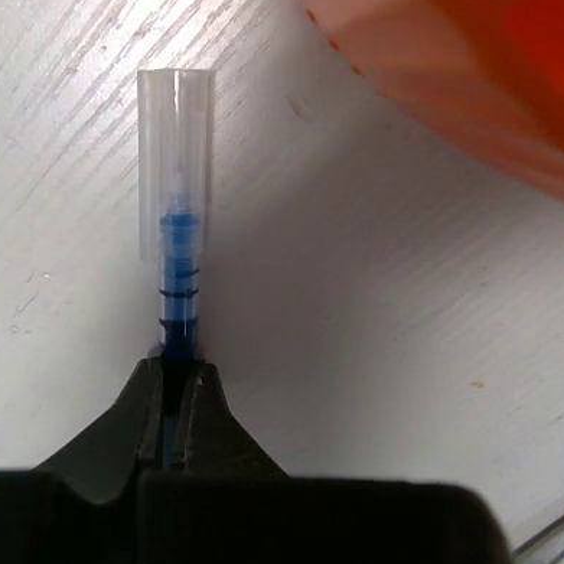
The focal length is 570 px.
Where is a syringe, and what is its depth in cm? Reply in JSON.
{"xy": [175, 97], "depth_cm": 12.2}
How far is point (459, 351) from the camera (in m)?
0.140
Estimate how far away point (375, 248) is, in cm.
13.1
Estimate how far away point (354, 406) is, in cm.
14.9
